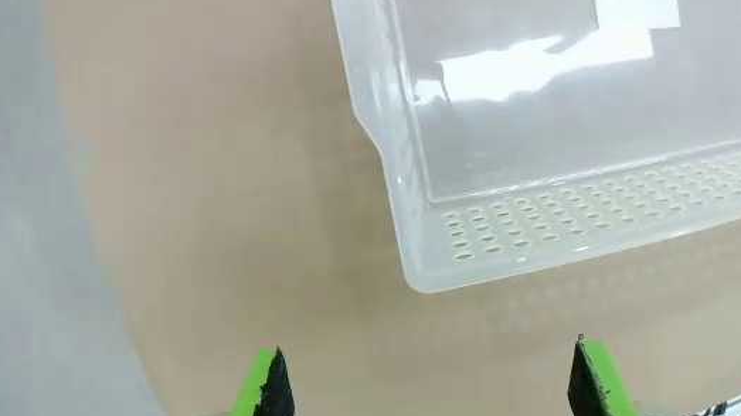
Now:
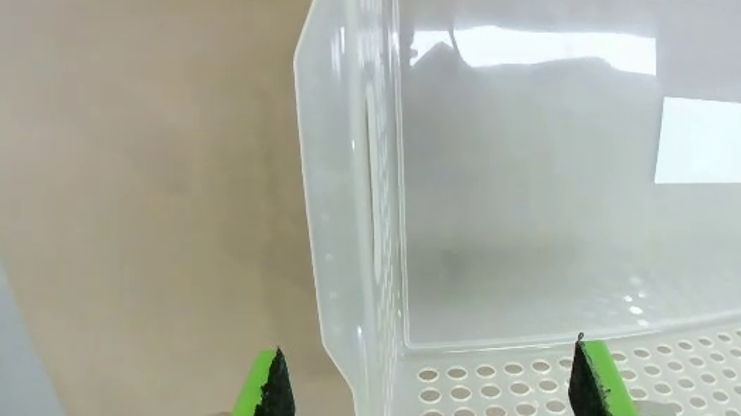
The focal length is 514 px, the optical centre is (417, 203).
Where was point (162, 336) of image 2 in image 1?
[225, 229]
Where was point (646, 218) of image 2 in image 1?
[603, 62]
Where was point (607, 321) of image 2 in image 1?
[596, 159]
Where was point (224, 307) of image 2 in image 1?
[277, 189]
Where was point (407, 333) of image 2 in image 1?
[429, 190]
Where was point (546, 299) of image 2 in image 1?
[538, 141]
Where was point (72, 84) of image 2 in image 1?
[147, 30]
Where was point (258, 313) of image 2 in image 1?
[305, 188]
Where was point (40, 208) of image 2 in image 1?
[119, 136]
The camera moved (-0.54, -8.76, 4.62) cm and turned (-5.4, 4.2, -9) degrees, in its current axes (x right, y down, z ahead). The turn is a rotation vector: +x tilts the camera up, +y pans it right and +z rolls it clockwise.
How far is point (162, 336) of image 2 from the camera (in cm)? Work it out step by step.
Same point in image 1: (225, 229)
Lens distortion: too large to triangulate
Estimated depth ≈ 20.6 cm
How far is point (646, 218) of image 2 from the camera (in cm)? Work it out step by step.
Same point in image 1: (603, 62)
Lens distortion: too large to triangulate
Estimated depth ≈ 20.0 cm
